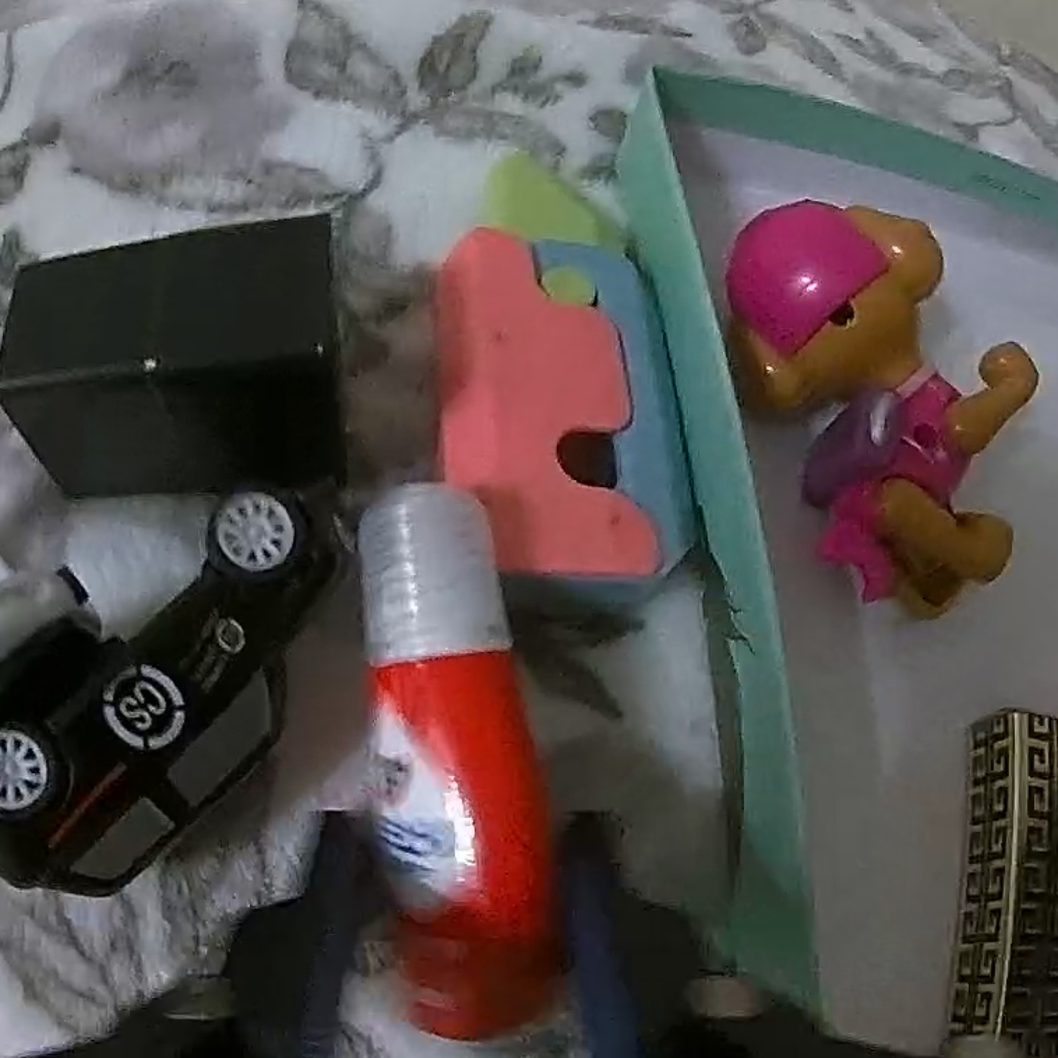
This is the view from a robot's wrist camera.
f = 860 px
the red bottle seen at x=465, y=833 aperture needed:
2.1 cm
the red bottle seen at x=465, y=833 major axis length:
7.8 cm
distance the red bottle seen at x=465, y=833 to the black block seen at x=177, y=362:
7.4 cm
the black block seen at x=177, y=362 depth:
11.0 cm
the red bottle seen at x=465, y=833 z distance from camera:
10.9 cm
